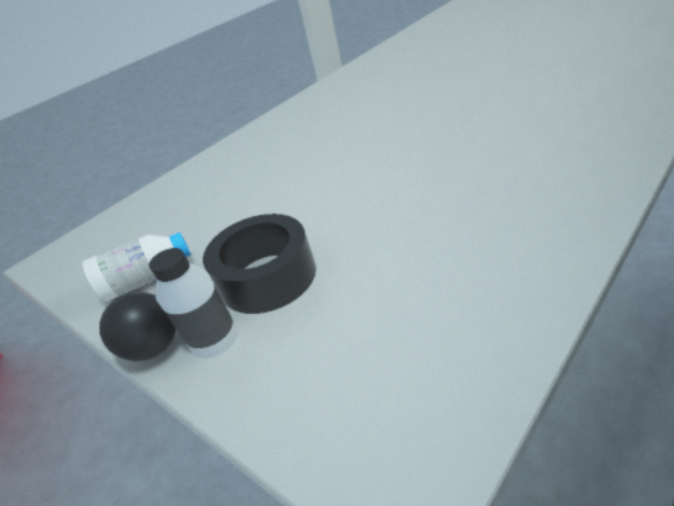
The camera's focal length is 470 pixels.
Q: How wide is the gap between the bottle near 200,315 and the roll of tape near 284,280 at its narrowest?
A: 13 millimetres
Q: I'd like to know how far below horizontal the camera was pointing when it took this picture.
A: 38 deg
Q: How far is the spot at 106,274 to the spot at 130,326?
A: 126 millimetres
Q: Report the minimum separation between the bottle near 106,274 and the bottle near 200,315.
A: 97 millimetres
